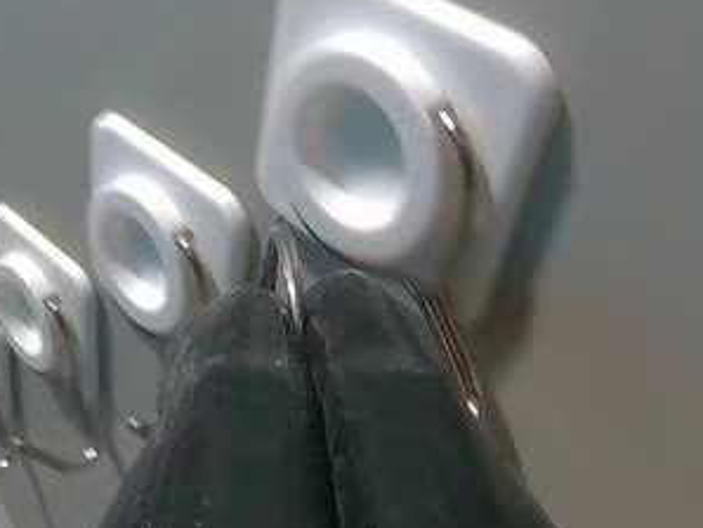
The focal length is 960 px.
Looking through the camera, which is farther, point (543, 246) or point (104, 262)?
point (104, 262)

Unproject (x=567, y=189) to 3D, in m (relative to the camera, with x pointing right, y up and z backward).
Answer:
(0.024, 0.008, -0.112)

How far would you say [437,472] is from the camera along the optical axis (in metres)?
0.065

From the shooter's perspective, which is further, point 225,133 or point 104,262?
point 104,262

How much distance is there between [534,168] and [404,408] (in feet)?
0.167

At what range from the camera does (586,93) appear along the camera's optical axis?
0.106 m

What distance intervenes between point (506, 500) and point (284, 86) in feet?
0.258

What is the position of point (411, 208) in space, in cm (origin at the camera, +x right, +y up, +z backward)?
(0.7, 0.7, -11.8)

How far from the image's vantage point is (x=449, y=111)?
0.373 ft

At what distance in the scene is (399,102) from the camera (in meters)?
0.113

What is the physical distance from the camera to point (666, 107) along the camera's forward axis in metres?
0.101

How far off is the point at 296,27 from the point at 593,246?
48 millimetres

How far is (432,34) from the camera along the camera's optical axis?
0.372 ft

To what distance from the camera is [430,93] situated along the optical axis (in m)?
0.113

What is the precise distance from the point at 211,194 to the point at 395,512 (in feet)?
0.341

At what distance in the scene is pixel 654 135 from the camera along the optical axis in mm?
103

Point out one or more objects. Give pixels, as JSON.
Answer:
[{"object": "key ring", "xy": [288, 274]}]
